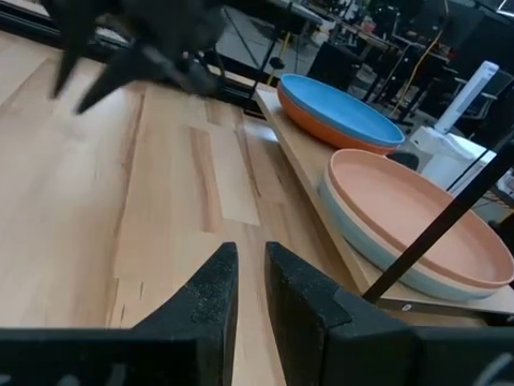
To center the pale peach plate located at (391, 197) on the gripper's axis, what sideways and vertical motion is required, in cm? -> 17.6 centimetres to the right; 8.0 centimetres down
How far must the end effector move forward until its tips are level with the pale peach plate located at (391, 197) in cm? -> 26.0 centimetres
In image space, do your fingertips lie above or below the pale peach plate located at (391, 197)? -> below
